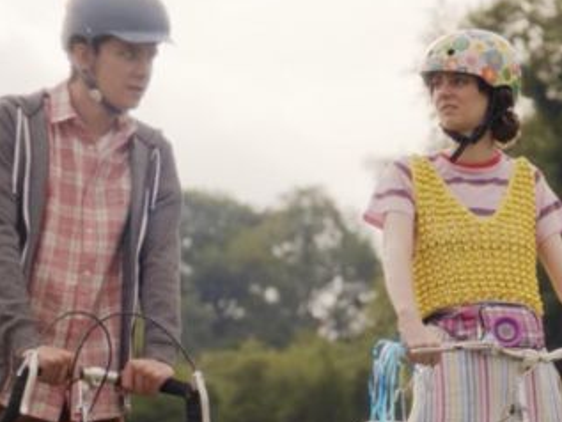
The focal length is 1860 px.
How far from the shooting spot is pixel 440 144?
1353 inches

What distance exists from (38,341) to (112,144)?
0.62 metres

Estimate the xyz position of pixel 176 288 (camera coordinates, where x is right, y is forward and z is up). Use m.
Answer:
(-0.28, 4.93, -0.20)

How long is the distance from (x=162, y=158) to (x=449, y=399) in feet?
3.31

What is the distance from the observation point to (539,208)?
17.2 ft

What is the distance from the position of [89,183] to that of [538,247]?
4.27 feet

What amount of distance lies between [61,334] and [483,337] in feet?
3.69

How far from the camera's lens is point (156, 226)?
4.97m

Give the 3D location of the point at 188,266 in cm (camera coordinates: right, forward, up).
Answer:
(-387, 7825, -235)

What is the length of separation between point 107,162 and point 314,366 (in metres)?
43.5

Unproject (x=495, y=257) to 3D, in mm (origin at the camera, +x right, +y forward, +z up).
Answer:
(581, 5019, -127)

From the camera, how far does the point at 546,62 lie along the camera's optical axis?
117 ft

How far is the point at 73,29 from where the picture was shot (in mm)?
4890

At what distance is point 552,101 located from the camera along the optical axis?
3593 centimetres

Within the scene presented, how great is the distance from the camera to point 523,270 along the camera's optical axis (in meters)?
5.06

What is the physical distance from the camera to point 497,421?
4.98 m

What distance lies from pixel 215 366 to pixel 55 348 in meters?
48.7

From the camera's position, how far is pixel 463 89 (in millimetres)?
5118
